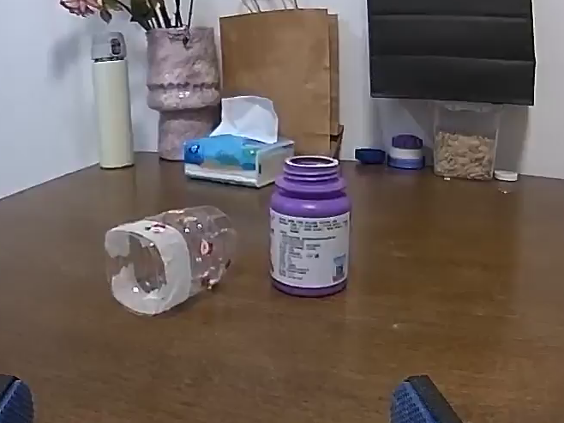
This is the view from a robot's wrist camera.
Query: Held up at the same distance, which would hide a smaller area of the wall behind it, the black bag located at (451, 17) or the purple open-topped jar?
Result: The purple open-topped jar.
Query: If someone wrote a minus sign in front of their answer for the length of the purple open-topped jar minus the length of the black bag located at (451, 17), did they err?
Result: No.
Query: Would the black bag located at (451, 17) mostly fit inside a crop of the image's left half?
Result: No.
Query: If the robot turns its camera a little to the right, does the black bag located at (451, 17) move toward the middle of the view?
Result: Yes.
